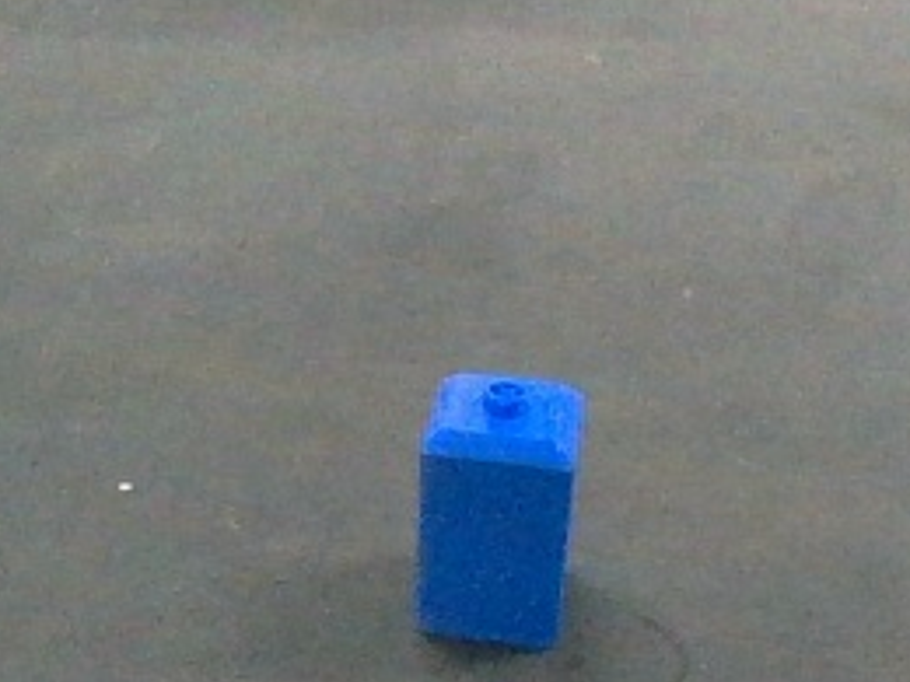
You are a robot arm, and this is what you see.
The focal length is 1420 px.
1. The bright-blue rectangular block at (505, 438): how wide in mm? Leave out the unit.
43
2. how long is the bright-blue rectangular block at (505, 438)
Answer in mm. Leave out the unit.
81
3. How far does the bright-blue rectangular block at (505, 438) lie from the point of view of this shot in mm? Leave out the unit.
411
